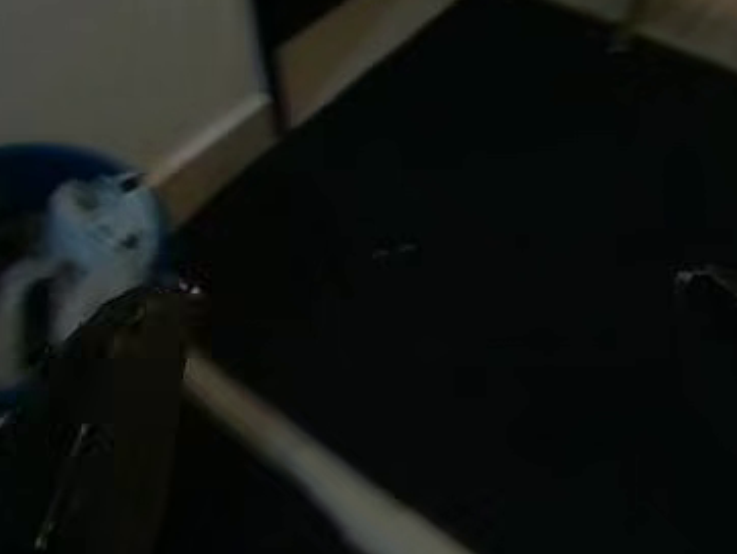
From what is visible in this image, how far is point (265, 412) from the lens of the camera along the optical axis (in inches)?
38.36

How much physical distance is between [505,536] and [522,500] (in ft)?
0.139

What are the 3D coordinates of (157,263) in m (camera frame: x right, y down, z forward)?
(-0.202, -0.015, 0.814)

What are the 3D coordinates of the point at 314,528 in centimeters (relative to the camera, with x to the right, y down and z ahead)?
(-5.4, 25.5, 89.0)

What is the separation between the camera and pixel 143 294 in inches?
4.02

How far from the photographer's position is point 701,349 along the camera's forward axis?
99 millimetres

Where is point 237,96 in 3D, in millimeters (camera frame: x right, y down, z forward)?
(-182, -253, 1154)

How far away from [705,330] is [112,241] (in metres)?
0.777

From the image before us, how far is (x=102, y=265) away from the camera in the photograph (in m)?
0.810

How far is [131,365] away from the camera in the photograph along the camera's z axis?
0.288 ft

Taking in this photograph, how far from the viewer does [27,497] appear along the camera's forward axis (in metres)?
0.071

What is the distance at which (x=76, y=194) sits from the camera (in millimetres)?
844

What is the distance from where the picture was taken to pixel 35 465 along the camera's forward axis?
2.88 inches

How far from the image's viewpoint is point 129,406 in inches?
3.42
